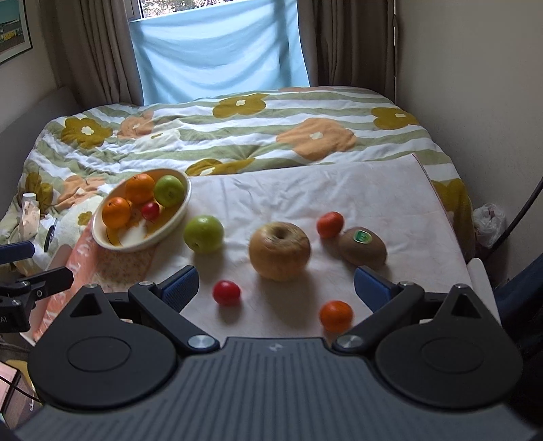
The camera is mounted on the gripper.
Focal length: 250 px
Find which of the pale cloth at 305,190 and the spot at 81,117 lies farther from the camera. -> spot at 81,117
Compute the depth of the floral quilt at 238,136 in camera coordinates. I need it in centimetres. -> 96.2
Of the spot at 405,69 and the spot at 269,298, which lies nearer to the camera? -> spot at 269,298
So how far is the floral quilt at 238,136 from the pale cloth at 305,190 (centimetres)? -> 63.1
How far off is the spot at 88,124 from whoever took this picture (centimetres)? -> 108.3
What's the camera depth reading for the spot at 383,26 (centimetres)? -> 106.7
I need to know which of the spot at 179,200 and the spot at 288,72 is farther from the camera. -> spot at 288,72
